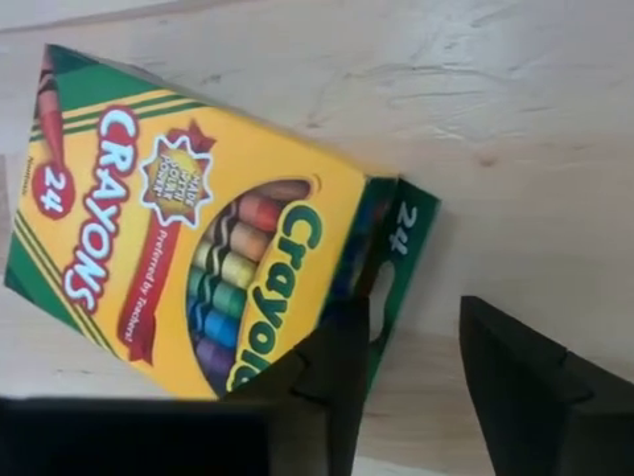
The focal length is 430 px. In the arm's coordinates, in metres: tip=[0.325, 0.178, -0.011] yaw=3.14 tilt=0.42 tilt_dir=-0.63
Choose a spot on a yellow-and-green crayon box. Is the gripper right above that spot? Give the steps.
Yellow-and-green crayon box: at (204, 251)
Spot straight below the gripper: (419, 310)
Offset right in the image ≈ -0.048 m
Offset up in the image ≈ 0.017 m
Image right, in the arm's axes = (cos(yaw), sin(yaw)) = (cos(3.14), sin(3.14)) = (-1.000, 0.002)
Image up, in the arm's axes = (-sin(yaw), cos(yaw)) = (-0.002, -1.000)
Move = offset right × image right + offset up × image up = -0.048 × (-1.000, 0.002) + 0.017 × (-0.002, -1.000) = (0.048, -0.017) m
Goal = tip + move = (0.325, 0.178) + (0.048, -0.017) = (0.373, 0.161) m
Length of the move = √(0.048² + (-0.017)²) = 0.051 m
Lined up (within 0.02 m)? 0.051 ≥ 0.02, so no
